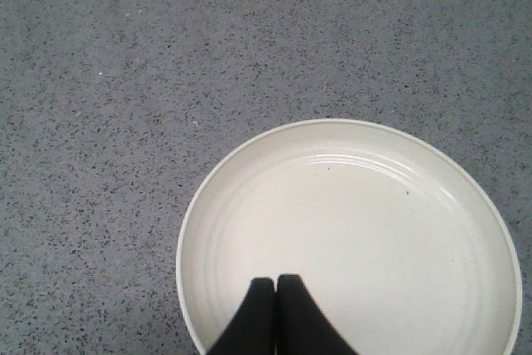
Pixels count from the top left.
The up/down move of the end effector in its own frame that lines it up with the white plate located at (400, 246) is 63 millimetres down.
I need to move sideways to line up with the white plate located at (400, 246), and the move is 84 millimetres right.
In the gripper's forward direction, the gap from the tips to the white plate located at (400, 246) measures 149 millimetres.
